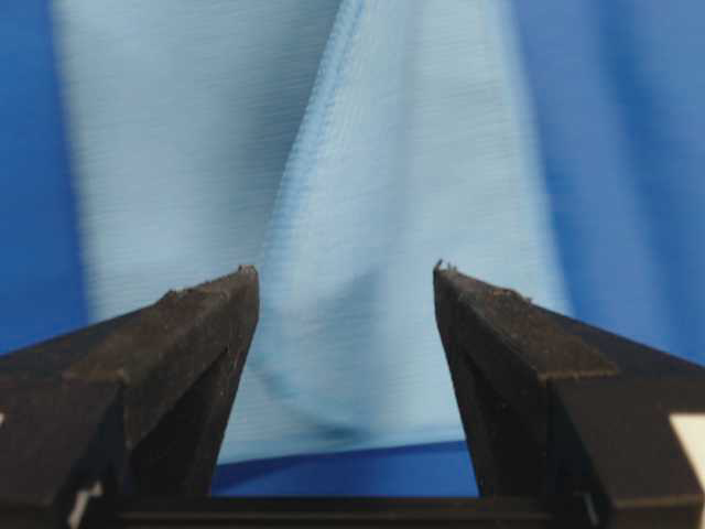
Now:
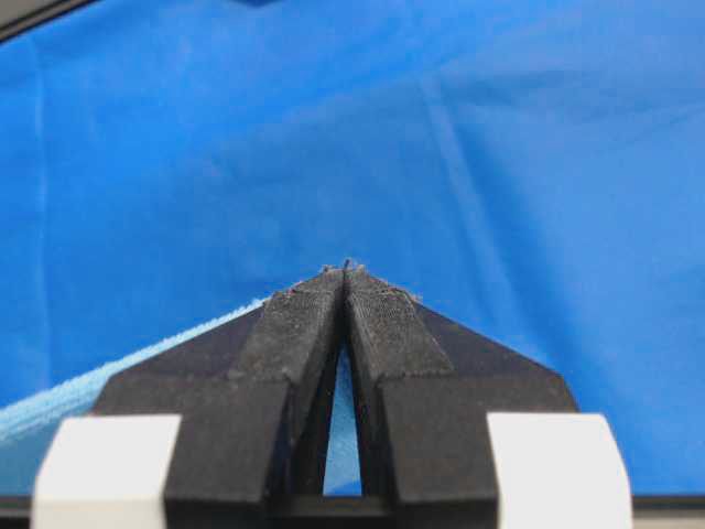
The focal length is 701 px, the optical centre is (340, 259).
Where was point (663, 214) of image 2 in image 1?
out of view
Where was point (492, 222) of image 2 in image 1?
out of view
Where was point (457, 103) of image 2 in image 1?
out of view
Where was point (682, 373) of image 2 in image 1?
out of view
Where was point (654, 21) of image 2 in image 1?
out of view
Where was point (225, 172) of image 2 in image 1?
out of view
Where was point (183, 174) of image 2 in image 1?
out of view
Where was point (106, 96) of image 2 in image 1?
out of view
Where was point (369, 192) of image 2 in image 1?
out of view
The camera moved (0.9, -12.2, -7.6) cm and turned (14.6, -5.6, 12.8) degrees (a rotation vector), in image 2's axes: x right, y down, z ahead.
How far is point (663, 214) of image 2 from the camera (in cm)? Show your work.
Same point in image 1: out of view, so can't triangulate
Estimated depth ≈ 30.3 cm
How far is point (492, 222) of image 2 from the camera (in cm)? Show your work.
Same point in image 1: out of view, so can't triangulate
Estimated depth ≈ 32.5 cm
